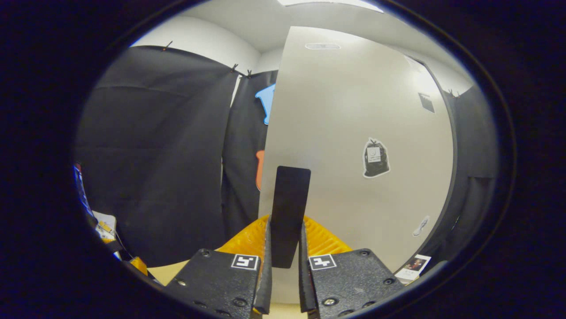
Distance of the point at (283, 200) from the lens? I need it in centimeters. 12.9 cm.
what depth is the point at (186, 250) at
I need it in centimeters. 64.9 cm.
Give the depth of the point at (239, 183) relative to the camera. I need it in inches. 31.5 in.
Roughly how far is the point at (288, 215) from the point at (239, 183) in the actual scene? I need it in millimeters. 708 mm.
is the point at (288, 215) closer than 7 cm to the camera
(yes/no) No.
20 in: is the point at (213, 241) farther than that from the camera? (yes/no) Yes.
